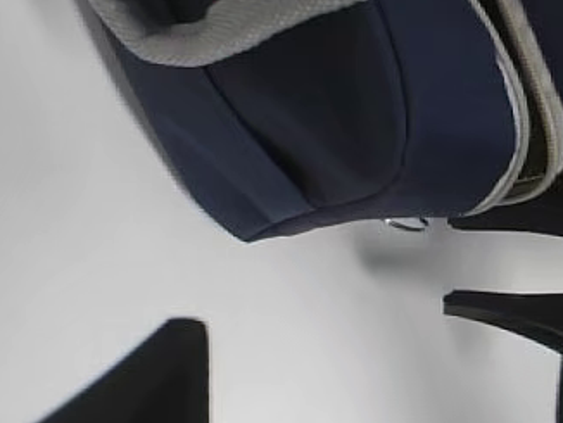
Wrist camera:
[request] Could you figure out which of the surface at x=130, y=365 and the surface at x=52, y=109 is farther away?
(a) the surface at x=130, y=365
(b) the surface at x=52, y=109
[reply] b
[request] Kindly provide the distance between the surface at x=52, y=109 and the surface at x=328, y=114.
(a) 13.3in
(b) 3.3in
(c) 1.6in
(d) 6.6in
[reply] d
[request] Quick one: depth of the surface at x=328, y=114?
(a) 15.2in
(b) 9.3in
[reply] b
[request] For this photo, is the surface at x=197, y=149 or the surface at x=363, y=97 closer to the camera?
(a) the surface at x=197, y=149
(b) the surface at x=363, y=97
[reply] b
